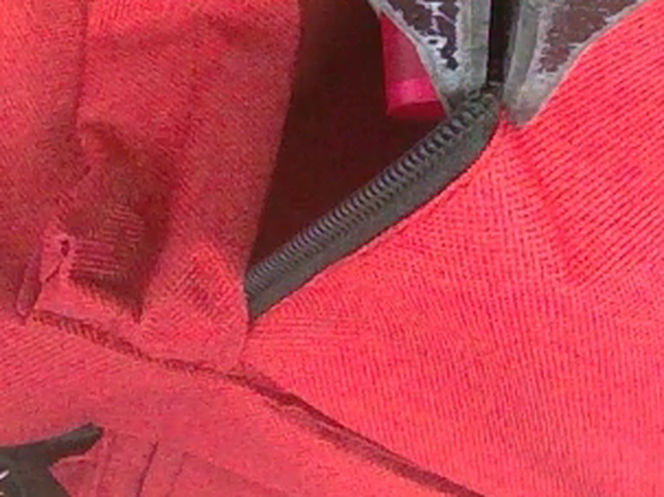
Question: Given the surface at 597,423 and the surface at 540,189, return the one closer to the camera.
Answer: The surface at 540,189.

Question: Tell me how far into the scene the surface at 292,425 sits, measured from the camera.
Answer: 190 mm.

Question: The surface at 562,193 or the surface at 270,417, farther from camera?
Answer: The surface at 270,417.

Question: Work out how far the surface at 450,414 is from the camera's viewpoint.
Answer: 181 mm.

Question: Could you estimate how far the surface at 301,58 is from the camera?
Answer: 200 mm.

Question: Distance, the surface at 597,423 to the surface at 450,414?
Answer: 29 mm.

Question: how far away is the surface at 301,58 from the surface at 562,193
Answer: 69 mm.

